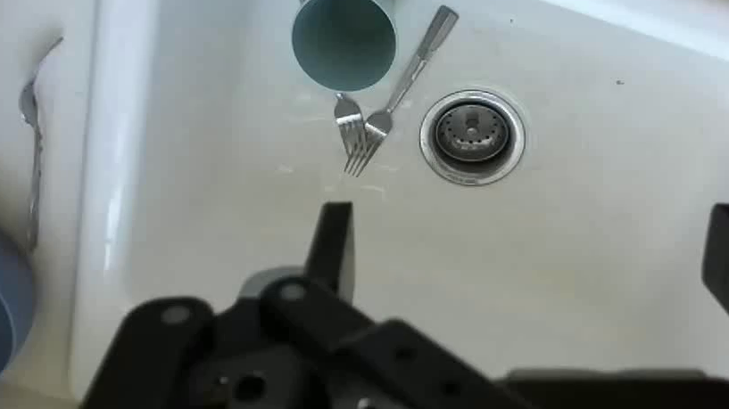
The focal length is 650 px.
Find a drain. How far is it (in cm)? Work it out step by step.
Pixel: (471, 136)
Edges: (420, 137), (523, 137)
Size in pixels = 523 - 420 = 103 px
True size: about 8.6 cm
Distance = focal length * true size / size in pixels = 650 * 8.6 / 103 = 54.3 cm
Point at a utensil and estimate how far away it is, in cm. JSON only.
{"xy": [36, 141], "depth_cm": 54.6}
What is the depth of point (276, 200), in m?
0.595
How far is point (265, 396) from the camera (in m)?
0.116
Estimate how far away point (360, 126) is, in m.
0.555
